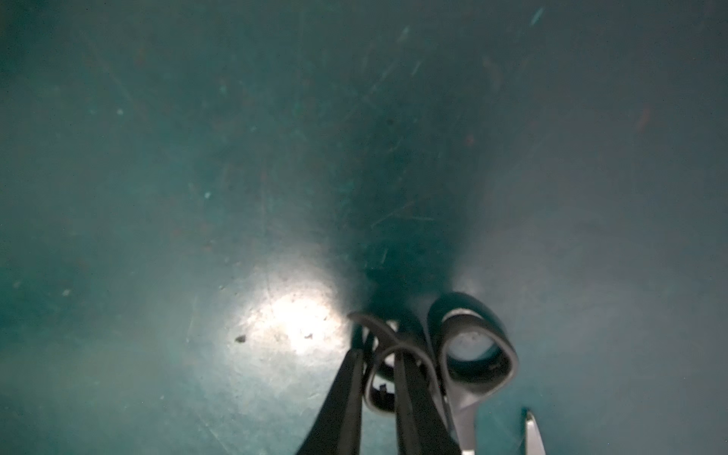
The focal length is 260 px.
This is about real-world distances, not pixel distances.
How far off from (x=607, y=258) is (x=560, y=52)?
62 millimetres

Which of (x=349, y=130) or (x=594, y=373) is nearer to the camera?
(x=349, y=130)

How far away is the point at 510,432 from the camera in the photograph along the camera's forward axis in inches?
4.20

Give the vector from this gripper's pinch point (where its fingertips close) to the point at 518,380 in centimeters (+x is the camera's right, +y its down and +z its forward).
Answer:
(5.9, 0.5, 0.3)

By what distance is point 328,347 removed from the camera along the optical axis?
0.097 m

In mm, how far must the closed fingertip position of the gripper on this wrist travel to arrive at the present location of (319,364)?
19

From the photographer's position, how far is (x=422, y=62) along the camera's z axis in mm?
69

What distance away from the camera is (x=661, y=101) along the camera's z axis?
0.229 feet

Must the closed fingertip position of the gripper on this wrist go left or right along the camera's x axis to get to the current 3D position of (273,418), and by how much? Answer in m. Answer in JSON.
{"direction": "left", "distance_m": 0.040}

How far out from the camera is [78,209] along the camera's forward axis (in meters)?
0.086

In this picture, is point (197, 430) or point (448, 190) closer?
point (448, 190)

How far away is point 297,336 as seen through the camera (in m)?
0.096

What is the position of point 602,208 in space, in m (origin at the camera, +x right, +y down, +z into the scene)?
(0.073, -0.005, 0.079)

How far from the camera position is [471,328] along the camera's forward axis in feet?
0.274

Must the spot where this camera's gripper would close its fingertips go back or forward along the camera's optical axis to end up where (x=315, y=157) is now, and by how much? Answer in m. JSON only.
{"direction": "back", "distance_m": 0.018}

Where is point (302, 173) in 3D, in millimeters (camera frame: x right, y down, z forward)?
(-19, -15, 79)

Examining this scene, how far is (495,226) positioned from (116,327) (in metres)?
0.145

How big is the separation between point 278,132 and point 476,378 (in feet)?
0.333

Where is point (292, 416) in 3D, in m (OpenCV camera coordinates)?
(-0.031, 0.076, 0.109)

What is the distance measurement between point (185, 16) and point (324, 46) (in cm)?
3.8

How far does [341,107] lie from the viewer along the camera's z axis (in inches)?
2.89

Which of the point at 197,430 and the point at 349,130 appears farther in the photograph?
the point at 197,430

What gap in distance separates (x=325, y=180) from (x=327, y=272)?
30 mm

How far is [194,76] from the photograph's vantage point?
7.3cm

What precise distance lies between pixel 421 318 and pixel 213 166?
0.084 meters
